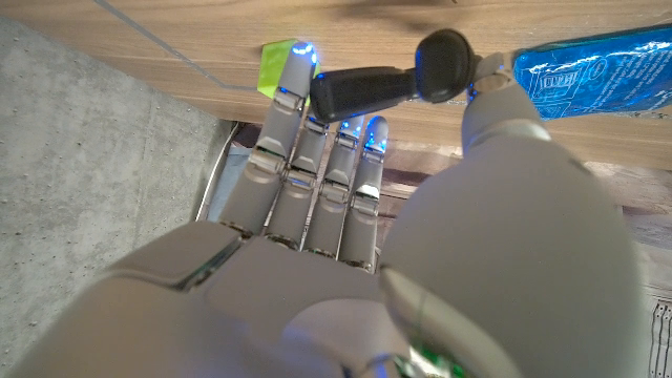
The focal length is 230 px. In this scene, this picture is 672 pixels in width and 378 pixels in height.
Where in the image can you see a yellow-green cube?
(278, 65)

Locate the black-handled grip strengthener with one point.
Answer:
[362, 88]

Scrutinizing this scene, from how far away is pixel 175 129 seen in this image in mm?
628

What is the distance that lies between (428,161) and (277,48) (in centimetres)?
44.7

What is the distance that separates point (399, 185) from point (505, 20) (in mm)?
408

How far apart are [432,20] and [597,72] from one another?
15.8 cm

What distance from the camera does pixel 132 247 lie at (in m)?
0.569

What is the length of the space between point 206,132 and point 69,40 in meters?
0.348

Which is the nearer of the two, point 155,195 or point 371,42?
point 371,42

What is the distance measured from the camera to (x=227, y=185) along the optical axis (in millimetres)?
693

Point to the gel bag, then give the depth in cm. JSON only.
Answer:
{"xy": [593, 74], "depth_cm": 21.4}

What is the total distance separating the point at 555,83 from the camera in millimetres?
227

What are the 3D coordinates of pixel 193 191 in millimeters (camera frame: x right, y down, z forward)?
(-451, -16, 716)

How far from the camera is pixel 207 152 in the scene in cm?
73.9

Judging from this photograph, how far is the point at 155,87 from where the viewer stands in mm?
540

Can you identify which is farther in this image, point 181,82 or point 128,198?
point 128,198

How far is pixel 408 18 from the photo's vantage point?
21.2 centimetres

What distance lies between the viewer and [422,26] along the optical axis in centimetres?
22.0

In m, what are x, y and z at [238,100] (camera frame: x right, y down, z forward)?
(-0.230, -0.203, 0.529)

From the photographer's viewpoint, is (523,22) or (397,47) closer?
(523,22)
